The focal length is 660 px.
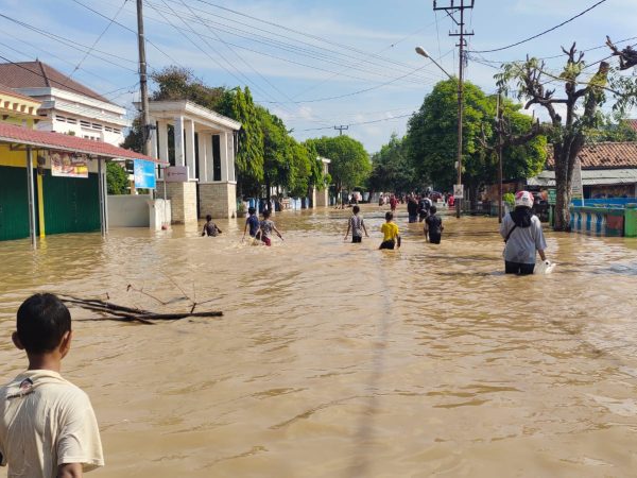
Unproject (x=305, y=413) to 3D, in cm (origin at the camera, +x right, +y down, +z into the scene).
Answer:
(-11, 139, 523)

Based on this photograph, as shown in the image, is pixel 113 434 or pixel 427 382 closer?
pixel 113 434

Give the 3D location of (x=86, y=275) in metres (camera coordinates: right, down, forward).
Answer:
(-5.06, 0.80, 14.29)

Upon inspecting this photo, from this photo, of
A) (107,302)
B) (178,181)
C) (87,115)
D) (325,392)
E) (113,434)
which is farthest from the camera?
(87,115)

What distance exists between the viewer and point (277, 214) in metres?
61.0

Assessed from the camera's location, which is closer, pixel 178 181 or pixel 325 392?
pixel 325 392

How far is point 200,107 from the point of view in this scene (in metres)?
40.8

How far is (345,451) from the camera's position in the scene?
4.47 m

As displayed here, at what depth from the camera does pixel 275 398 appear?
5622mm

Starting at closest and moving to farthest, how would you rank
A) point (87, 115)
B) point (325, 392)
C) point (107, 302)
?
point (325, 392) < point (107, 302) < point (87, 115)

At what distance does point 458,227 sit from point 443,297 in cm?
2122

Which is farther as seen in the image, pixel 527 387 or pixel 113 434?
pixel 527 387

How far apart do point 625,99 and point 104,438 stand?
16.9m

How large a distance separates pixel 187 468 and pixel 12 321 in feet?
19.2

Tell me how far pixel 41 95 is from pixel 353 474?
4295 centimetres

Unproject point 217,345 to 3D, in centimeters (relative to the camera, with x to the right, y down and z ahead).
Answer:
(-117, 123, 758)

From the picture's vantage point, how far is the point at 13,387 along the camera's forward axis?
2427 millimetres

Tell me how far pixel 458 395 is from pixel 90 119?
4634cm

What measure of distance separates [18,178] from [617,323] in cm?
2416

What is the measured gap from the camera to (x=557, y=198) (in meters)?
27.8

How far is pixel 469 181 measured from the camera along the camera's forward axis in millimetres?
49488

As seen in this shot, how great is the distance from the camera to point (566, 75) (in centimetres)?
2527

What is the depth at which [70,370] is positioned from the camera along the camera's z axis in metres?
6.60
